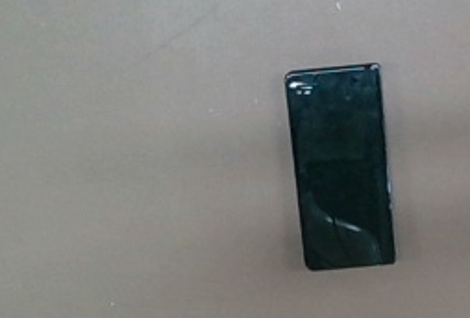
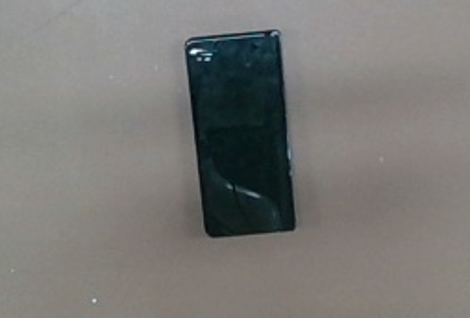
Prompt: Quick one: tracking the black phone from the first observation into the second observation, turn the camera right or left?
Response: left

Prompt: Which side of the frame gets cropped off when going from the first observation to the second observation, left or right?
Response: left

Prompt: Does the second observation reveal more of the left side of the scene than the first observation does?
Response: no

